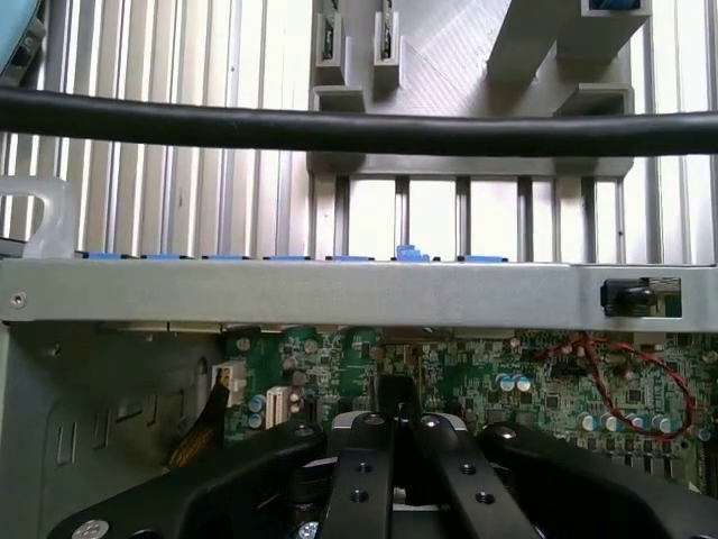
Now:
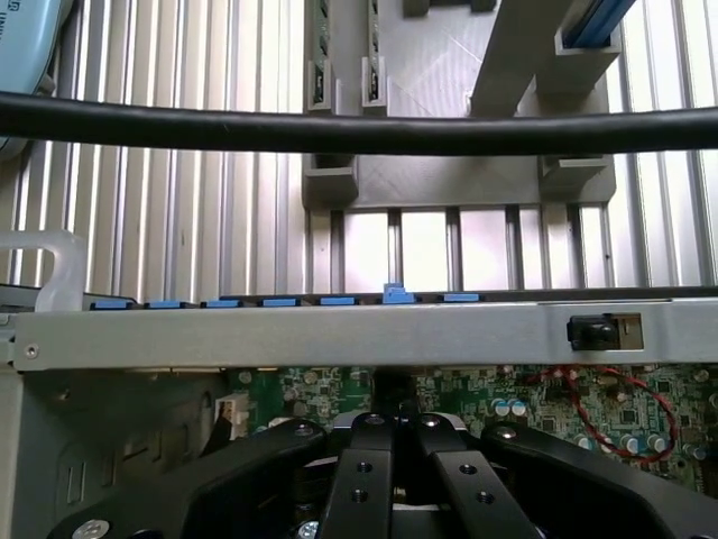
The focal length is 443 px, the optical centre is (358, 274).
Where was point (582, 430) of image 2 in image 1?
[587, 408]
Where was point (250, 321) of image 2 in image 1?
[256, 275]
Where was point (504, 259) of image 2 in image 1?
[514, 232]
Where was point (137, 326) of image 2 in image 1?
[133, 277]
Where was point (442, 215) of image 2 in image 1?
[452, 184]
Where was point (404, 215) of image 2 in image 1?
[412, 182]
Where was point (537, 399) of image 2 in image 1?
[543, 375]
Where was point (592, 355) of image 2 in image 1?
[626, 322]
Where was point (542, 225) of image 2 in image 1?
[555, 198]
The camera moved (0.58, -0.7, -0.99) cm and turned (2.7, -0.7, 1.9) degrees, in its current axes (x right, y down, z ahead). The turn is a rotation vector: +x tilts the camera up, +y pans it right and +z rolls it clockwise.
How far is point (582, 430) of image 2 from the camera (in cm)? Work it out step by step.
Match in image 1: (587, 408)
Lens distortion: small
Corrected for the turn = (587, 408) rotated by (-2.7, 0.7, -1.9) degrees = (602, 424)
Shift in x = 602 − 582 = 20 px
Pixels from centre = 602 − 358 = 244 px
Depth = (focal length × move right − pixels from centre × move ahead) / shift = (443 × 0.58 − 244 × (-0.99)) / 20 = (256.94 − (-241.56)) / 20 = 498.5 / 20 = 24.9 cm
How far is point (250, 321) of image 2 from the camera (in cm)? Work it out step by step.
Match in image 1: (256, 275)
Lens distortion: small
Corrected for the turn = (256, 275) rotated by (-2.7, 0.7, -1.9) degrees = (262, 299)
Shift in y = 299 − 321 = -22 px
Pixels from centre = 299 − 274 = 25 px
Depth = (focal length × move down − pixels from centre × move ahead) / shift = (443 × (-0.7) − 25 × (-0.99)) / (-22) = (-310.1 − (-24.75)) / (-22) = -285.35 / (-22) = 13.0 cm
